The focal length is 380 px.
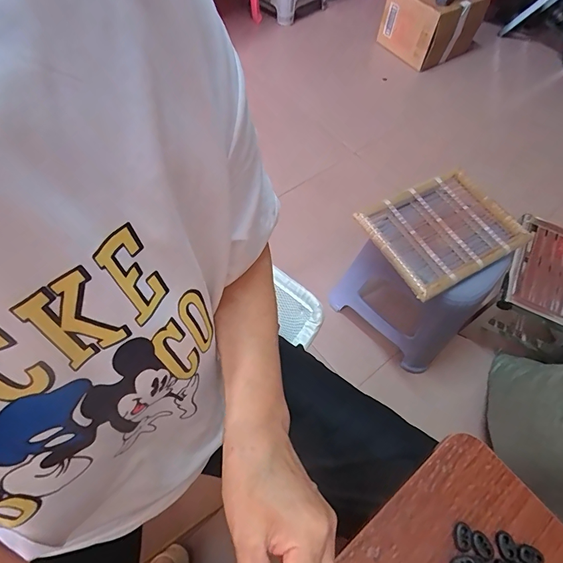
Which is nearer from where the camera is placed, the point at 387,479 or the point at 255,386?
the point at 255,386

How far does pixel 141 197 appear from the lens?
213 mm

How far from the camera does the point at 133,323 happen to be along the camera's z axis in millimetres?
236

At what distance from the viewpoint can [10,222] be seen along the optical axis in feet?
0.54

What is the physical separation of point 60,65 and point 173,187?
0.08 metres

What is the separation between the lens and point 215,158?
9.40 inches

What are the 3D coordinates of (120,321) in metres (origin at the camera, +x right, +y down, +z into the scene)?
(-0.096, 0.024, 0.229)

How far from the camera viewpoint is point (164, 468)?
36.8 cm

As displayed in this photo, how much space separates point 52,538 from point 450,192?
0.88 m

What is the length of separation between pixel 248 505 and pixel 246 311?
15.2cm

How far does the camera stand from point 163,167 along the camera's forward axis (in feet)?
0.71

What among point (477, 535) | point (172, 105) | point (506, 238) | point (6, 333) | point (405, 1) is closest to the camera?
point (6, 333)

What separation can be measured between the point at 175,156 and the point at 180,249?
0.06 metres

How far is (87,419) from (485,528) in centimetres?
35.9

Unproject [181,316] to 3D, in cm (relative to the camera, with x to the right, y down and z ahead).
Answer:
(-7.1, 2.5, 27.3)

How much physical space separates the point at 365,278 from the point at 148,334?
2.379 ft

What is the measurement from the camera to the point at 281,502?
23.1 cm

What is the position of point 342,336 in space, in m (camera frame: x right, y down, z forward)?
(0.170, 0.153, 1.057)

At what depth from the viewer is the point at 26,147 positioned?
162 mm

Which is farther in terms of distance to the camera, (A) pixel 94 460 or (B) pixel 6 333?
(A) pixel 94 460

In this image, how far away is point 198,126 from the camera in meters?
0.22

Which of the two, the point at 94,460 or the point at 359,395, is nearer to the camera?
the point at 94,460

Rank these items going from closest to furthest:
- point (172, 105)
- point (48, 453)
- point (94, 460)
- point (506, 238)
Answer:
point (172, 105) → point (48, 453) → point (94, 460) → point (506, 238)
